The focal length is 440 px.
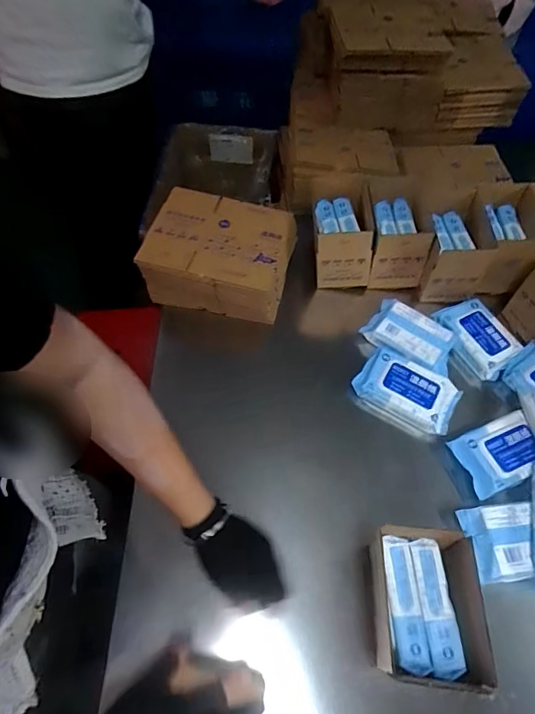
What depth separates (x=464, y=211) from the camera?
89.7cm

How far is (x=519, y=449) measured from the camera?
28.91 inches

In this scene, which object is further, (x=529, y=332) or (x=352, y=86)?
(x=352, y=86)

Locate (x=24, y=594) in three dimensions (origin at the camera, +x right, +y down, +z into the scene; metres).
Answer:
(-0.173, 0.169, 0.313)

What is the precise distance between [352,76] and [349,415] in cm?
77.4

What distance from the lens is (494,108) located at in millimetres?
1110

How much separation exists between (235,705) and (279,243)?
700mm

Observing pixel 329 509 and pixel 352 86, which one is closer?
pixel 329 509

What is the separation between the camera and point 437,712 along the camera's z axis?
1.885 ft

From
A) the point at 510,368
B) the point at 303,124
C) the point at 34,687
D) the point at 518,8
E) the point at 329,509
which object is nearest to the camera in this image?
the point at 34,687

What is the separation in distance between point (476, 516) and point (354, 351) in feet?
1.227

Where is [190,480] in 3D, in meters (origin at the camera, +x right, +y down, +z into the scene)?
(-0.082, 0.132, 0.468)

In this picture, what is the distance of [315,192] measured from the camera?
1069 mm

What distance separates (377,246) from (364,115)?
0.505 m

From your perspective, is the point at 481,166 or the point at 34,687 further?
the point at 481,166

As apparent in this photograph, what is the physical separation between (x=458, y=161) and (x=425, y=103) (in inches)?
6.65

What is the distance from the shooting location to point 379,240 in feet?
2.642

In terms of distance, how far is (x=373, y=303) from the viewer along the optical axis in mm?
968

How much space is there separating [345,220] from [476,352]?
0.362 meters

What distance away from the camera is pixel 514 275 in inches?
35.29

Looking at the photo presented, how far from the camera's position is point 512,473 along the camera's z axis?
71.6cm

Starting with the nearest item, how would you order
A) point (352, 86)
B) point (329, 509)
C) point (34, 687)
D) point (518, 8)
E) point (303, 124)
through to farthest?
point (34, 687) → point (329, 509) → point (352, 86) → point (303, 124) → point (518, 8)

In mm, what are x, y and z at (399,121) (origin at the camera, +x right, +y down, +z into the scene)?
(342, -609, 1139)
